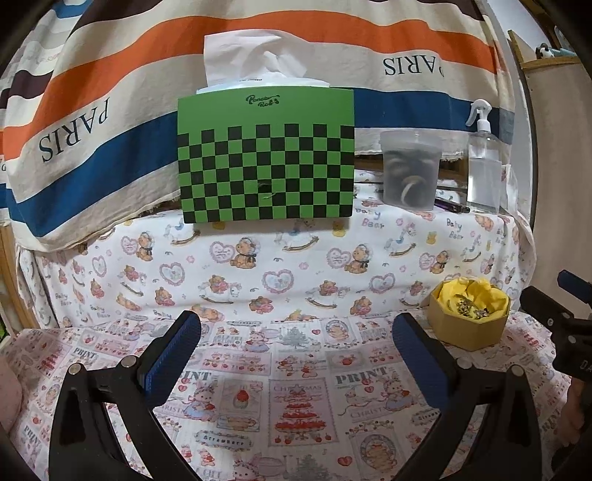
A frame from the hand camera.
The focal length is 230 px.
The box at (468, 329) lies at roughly 18.9 cm from the camera.
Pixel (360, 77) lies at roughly 26.4 cm from the camera.
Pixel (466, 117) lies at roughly 28.2 cm from the camera.
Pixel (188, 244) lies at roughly 24.1 cm from the camera.
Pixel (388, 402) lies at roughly 15.5 cm from the camera.
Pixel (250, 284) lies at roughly 26.2 cm from the camera.
